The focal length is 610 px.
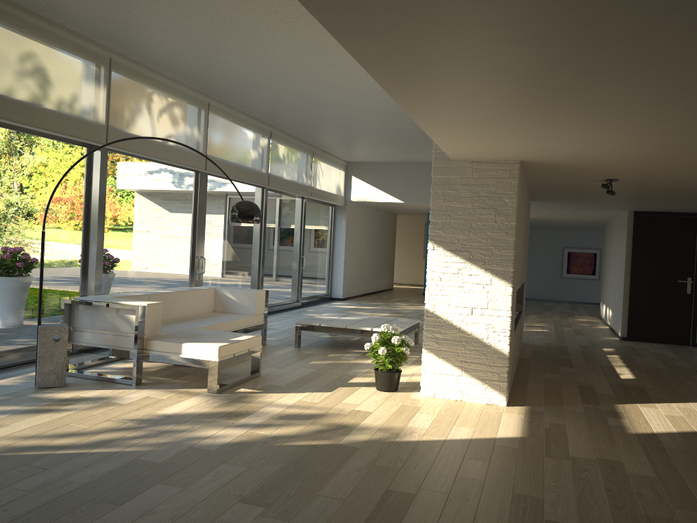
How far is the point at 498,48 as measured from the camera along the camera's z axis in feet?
7.21

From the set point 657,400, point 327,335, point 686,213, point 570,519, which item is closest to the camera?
point 570,519

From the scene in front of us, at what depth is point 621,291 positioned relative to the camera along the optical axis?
9324 millimetres

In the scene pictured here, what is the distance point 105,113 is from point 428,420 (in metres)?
4.33

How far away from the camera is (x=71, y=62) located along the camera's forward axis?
220 inches

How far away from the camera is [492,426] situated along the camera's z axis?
14.0 feet

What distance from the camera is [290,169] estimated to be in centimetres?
1045

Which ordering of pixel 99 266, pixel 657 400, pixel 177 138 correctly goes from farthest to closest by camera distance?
1. pixel 177 138
2. pixel 99 266
3. pixel 657 400

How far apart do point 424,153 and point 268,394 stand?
7751 mm

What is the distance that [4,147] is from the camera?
5147mm

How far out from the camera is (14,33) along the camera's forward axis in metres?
4.99

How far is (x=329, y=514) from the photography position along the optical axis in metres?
2.74

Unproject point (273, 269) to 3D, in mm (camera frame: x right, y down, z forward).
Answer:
(-1290, 140, 10396)

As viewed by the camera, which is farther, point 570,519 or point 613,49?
point 570,519

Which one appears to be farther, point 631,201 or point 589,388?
point 631,201

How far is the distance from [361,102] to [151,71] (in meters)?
2.57

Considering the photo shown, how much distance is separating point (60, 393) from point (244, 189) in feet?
16.4

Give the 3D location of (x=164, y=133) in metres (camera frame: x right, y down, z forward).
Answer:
(-2.12, -1.48, 7.01)

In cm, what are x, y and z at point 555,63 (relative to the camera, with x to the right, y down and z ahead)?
(80, -77, 234)

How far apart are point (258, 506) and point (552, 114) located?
95.6 inches

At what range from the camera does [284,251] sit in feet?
35.4

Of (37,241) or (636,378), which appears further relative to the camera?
(636,378)

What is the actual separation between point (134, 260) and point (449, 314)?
3.67 metres
